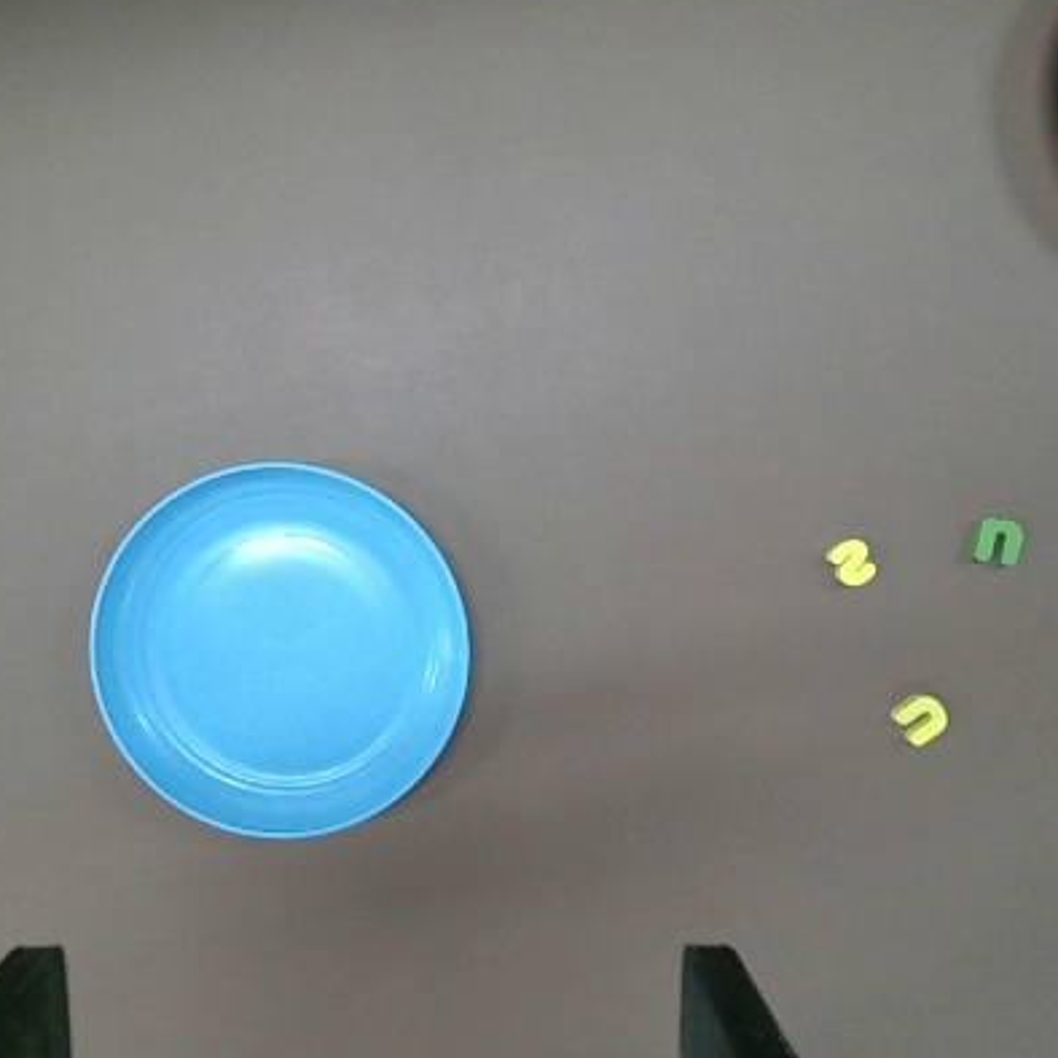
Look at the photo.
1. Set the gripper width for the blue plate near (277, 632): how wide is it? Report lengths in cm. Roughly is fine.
Looks like 20 cm.
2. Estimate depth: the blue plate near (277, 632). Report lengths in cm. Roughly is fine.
Depth: 56 cm.
